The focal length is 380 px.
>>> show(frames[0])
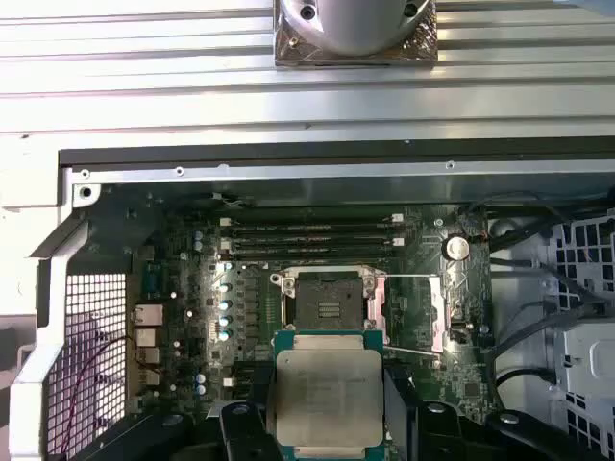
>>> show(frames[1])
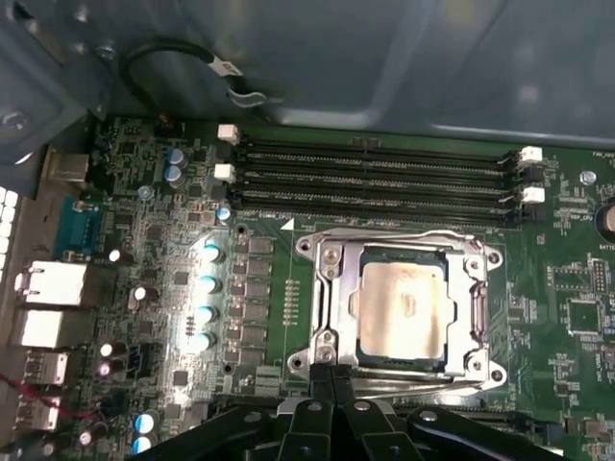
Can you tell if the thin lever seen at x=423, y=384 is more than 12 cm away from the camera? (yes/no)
Yes

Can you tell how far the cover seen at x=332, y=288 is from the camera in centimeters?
17.9

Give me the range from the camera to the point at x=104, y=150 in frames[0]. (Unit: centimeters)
19.8

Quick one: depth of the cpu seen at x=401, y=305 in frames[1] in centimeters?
17.6

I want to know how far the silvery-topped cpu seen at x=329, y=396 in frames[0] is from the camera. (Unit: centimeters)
15.6

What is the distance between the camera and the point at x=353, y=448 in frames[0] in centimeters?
15.4

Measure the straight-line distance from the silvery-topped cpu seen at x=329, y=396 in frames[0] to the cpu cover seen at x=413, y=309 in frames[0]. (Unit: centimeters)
19.7

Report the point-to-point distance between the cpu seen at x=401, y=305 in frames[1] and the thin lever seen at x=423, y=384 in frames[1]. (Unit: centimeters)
3.8

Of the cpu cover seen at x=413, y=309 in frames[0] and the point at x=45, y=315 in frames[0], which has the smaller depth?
point at x=45, y=315 in frames[0]

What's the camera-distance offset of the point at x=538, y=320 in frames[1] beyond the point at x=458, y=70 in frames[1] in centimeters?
3.5

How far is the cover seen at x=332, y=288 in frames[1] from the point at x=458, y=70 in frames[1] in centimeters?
10.7

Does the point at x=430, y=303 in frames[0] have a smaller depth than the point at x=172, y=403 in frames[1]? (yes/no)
No

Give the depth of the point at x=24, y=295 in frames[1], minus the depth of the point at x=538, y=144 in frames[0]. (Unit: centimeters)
-4.0

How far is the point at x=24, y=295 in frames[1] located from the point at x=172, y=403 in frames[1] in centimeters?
7.7

